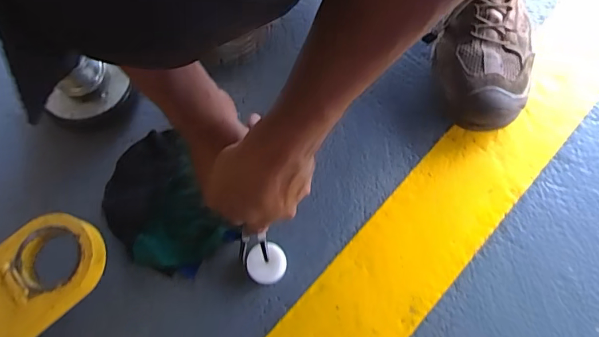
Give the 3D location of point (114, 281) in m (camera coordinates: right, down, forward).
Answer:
(-0.183, 0.111, 0.432)

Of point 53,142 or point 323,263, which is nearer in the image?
point 323,263

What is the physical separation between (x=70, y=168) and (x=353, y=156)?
31.2cm

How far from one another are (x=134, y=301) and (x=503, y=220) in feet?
1.26

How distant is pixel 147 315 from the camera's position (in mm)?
429

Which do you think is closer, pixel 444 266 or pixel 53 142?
pixel 444 266

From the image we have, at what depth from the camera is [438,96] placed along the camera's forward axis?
49.3 cm

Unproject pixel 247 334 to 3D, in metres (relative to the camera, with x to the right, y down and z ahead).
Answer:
(-0.051, 0.160, 0.423)

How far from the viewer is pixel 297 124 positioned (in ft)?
0.89

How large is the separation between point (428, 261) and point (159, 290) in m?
0.27

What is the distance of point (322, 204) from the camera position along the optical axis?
46.7 centimetres

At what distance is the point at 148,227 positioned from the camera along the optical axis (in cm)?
45.4

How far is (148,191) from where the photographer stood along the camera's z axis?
1.549ft

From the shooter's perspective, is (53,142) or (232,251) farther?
(53,142)

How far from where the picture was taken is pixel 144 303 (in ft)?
1.42

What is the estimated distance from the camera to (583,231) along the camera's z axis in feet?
1.49

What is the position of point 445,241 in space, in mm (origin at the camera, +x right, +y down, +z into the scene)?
(152, 76, 454)

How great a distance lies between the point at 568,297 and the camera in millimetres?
433

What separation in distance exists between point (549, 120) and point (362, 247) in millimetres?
258

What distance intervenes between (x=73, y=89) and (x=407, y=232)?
1.282 feet

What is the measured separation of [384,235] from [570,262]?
189mm
